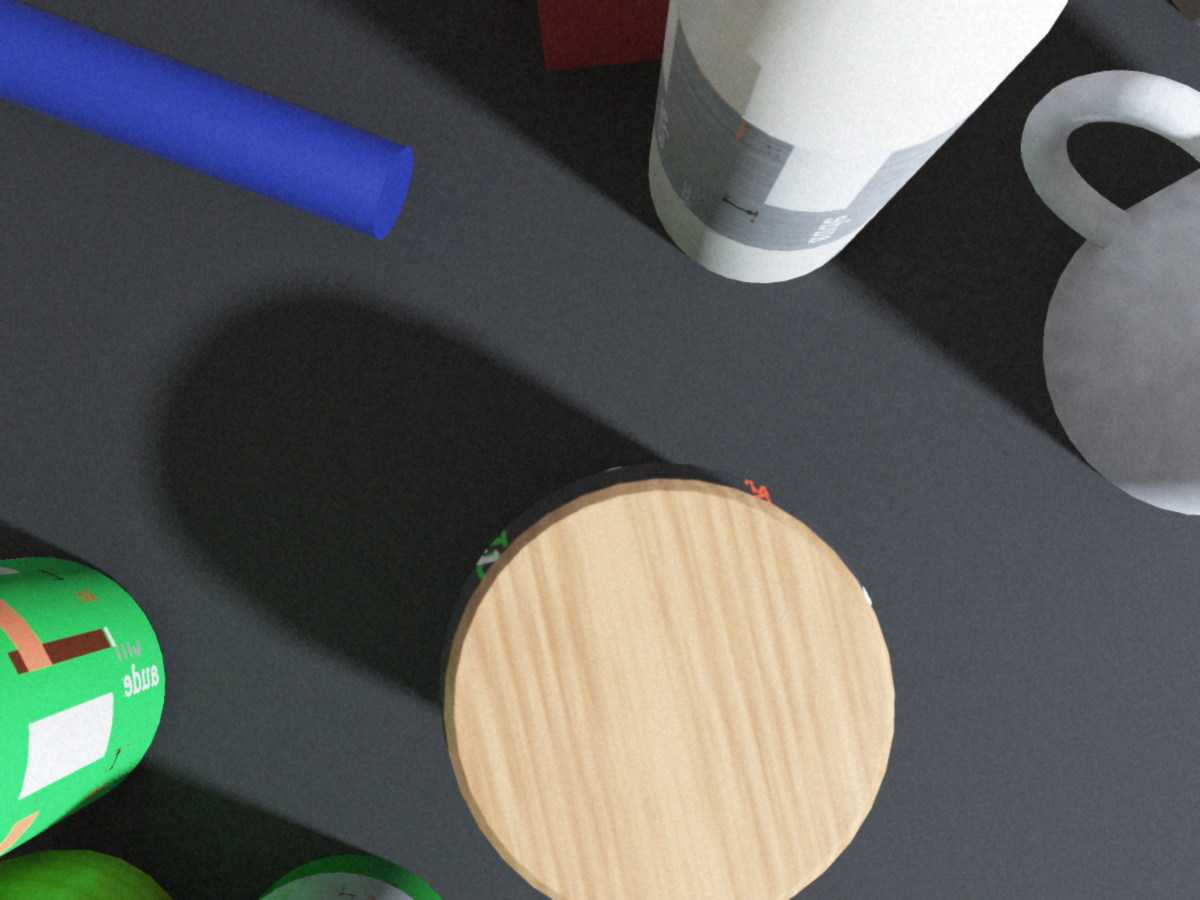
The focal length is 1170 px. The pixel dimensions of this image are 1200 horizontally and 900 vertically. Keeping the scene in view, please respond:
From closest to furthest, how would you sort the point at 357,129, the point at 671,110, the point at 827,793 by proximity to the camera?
the point at 827,793 → the point at 671,110 → the point at 357,129

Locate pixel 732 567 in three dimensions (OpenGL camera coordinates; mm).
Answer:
(22, -20, -198)

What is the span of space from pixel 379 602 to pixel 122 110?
0.14 metres

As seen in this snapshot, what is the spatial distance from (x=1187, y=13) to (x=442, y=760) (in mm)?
279

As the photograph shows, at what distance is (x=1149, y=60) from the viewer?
0.31m

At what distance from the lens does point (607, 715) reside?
0.646 feet

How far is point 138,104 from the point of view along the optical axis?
288 millimetres

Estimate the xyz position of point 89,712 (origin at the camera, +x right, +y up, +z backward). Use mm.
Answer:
(-112, -58, -257)

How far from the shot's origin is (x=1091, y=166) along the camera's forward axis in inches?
12.26

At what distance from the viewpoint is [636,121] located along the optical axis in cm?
31.2

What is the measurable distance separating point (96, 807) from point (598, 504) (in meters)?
0.19

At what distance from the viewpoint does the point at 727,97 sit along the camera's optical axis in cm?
19.4

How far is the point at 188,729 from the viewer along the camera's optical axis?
1.003 ft

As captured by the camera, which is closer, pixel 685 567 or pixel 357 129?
pixel 685 567

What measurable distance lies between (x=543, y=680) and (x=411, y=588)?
0.12m

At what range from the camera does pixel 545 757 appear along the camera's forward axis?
19.7 centimetres

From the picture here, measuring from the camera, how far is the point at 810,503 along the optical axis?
1.010ft

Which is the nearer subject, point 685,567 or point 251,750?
point 685,567

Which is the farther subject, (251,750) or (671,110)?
(251,750)

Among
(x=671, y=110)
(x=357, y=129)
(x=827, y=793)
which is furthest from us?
(x=357, y=129)

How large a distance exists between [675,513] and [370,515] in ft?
0.43

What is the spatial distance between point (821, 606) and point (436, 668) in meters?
0.14

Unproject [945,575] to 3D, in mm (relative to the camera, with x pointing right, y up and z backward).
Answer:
(91, -33, -307)
